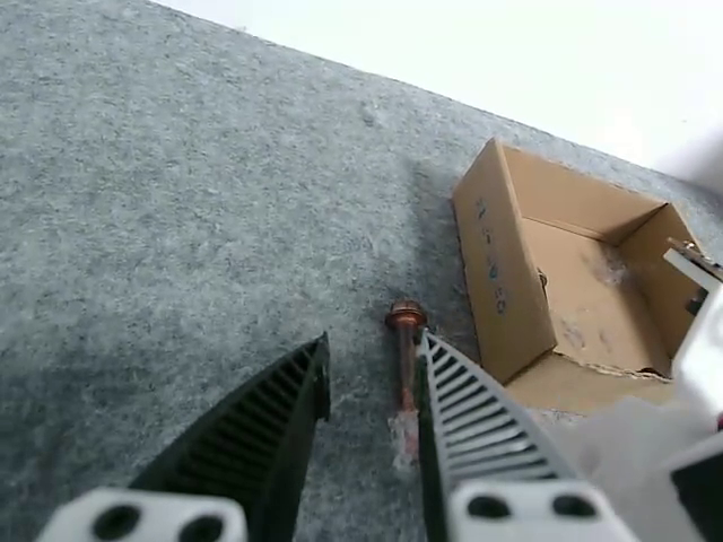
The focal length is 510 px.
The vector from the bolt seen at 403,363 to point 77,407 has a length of one hundred thirty-seven millimetres.
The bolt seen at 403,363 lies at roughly two hundred forty-six millimetres from the camera.
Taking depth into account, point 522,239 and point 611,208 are one hundred fifty-one millimetres apart.
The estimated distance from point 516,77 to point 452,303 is two hundred seventy-seven millimetres.
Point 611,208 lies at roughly three hundred seventy-four millimetres from the camera.
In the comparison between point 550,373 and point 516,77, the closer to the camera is point 550,373.
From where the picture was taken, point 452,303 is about two hundred ninety-two millimetres away.
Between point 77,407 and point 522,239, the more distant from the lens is point 522,239.
